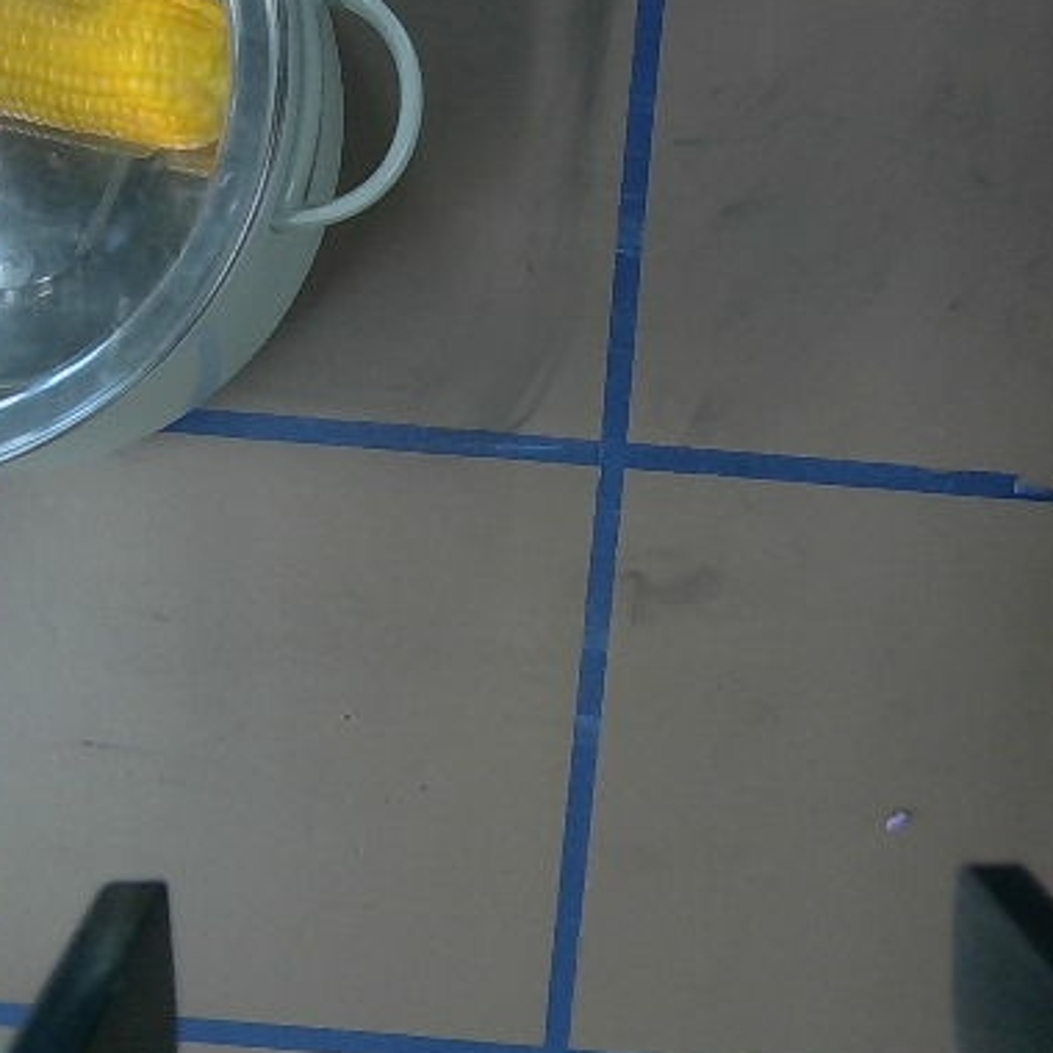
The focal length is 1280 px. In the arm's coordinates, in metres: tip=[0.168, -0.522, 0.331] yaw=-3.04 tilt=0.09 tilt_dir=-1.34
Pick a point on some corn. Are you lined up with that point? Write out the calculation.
Corn: pixel (78, 51)
Where the gripper would land: (505, 578)
Error right in the image ≈ -0.127 m
Error up in the image ≈ 0.175 m
Image right, in the arm's axes = (cos(yaw), sin(yaw)) = (cos(-3.04), sin(-3.04)) = (-0.995, -0.101)
Image up, in the arm's axes = (-sin(yaw), cos(yaw)) = (0.101, -0.995)
Move = error right × image right + error up × image up = -0.127 × (-0.995, -0.101) + 0.175 × (0.101, -0.995) = (0.144, -0.161) m
Goal = tip + move = (0.168, -0.522) + (0.144, -0.161) = (0.312, -0.683) m
Distance to move = √(0.144² + (-0.161)²) = 0.216 m
Lined up (within 0.02 m)? 0.216 ≥ 0.02, so no
